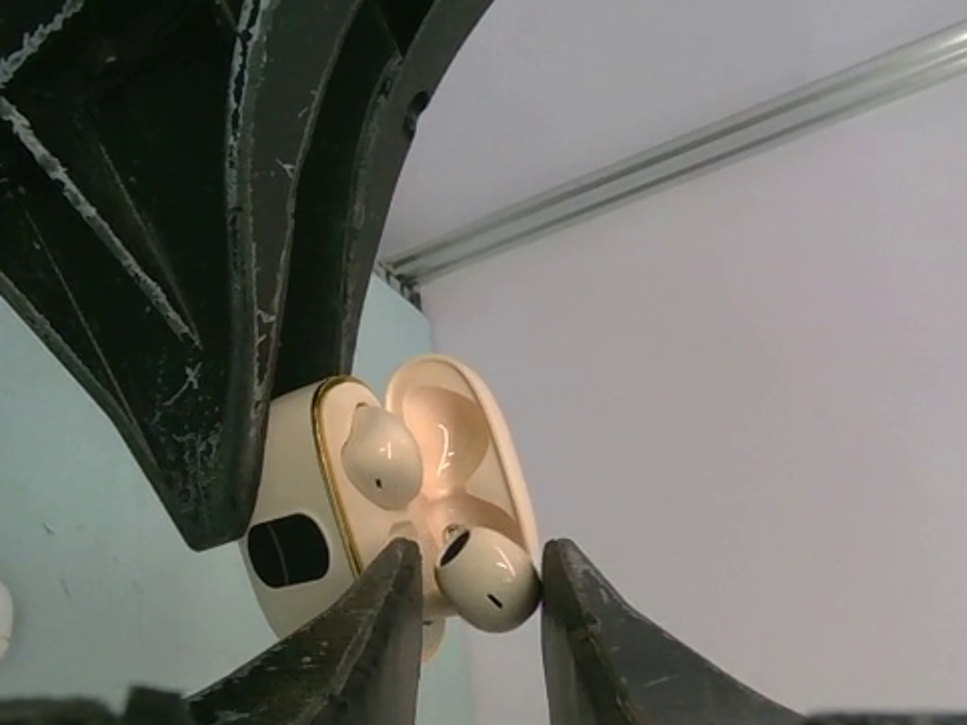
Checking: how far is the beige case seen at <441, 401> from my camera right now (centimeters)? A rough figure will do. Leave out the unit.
16
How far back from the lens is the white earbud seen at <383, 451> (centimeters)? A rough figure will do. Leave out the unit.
15
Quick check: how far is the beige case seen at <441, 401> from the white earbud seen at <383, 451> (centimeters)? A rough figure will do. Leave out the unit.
2
